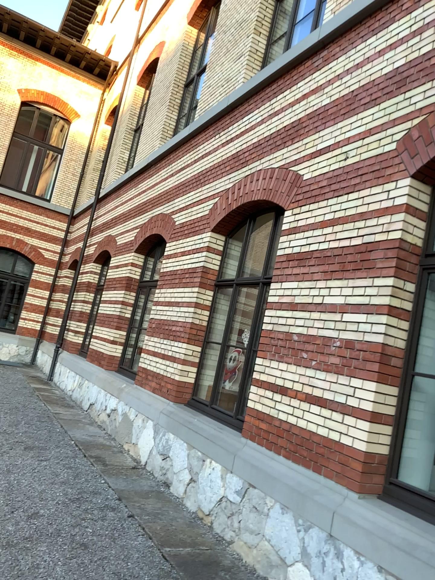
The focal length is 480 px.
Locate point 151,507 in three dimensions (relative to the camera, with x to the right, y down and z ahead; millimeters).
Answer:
(-635, 2187, 4688)

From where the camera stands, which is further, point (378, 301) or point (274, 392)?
point (274, 392)

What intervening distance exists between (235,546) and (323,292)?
7.57ft

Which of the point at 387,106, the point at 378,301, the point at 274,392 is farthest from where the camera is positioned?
the point at 274,392

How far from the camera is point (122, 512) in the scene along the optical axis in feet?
14.7

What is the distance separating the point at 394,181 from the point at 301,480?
2.44m

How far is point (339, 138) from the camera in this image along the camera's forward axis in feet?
14.7

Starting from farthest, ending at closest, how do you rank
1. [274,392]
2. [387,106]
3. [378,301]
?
[274,392]
[387,106]
[378,301]

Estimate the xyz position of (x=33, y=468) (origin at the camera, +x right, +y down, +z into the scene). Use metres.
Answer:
(-1.90, 1.93, 5.00)

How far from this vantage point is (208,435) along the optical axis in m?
4.99

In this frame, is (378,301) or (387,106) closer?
(378,301)

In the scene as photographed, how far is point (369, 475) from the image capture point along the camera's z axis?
11.0ft

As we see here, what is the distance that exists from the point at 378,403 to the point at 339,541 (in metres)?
0.96

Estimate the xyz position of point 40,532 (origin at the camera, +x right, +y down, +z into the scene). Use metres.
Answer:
(-1.38, 1.96, 3.77)

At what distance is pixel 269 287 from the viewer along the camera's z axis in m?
4.89

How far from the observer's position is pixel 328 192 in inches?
175

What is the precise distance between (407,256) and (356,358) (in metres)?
0.86

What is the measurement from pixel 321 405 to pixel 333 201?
1814 millimetres

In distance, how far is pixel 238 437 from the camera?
4.69m

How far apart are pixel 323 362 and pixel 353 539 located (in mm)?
1308

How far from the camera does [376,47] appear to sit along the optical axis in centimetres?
432

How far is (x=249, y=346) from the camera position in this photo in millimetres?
4941
